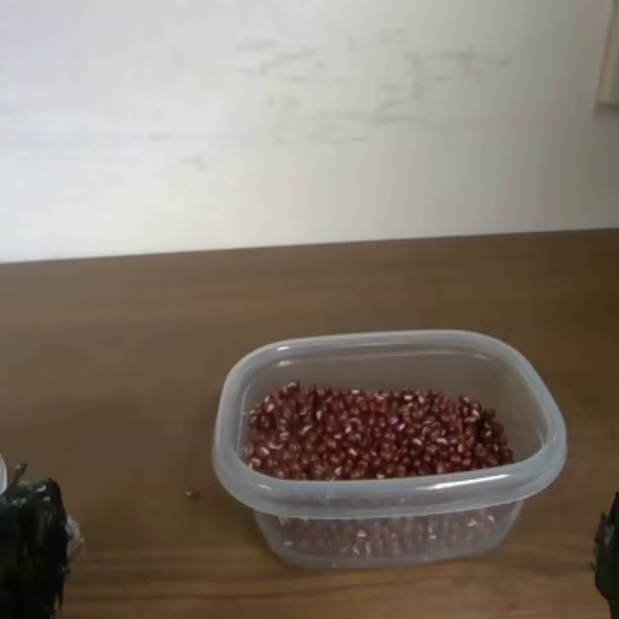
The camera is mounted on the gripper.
Q1. How far does the TCP still need to travel forward to reach the level of the bowl near (370, 523), in centimetres?
A1. 11.1cm

Q2. For a straight-on approach to the bowl near (370, 523), what lateral and vertical repositioning does the gripper need first, in centimetres?
A2. right by 1.2cm; down by 11.5cm

